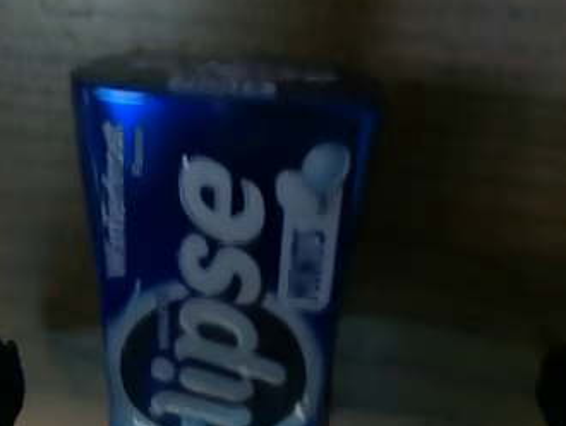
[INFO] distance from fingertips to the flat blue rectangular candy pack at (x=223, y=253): 0.036 m.
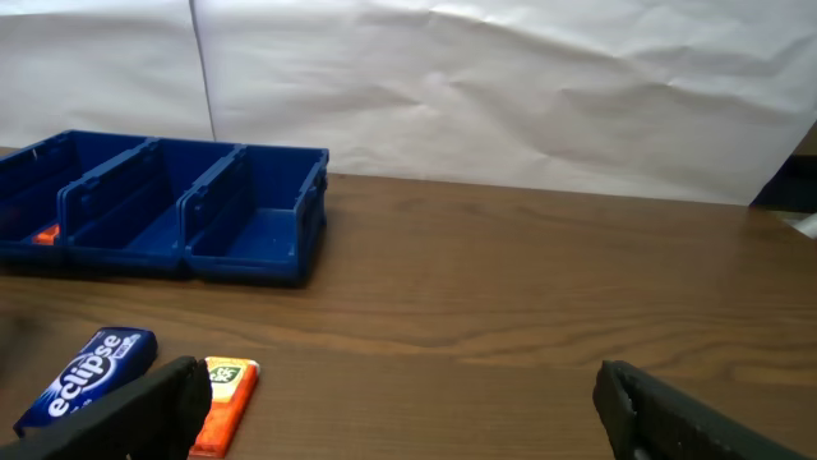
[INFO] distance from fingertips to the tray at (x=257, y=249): 0.364 m.
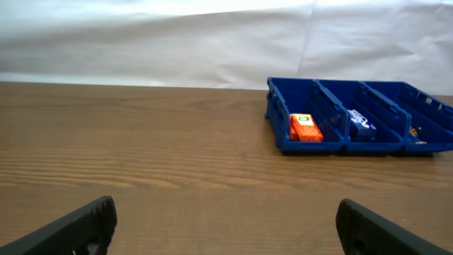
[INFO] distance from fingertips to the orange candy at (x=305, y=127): 0.317 m.
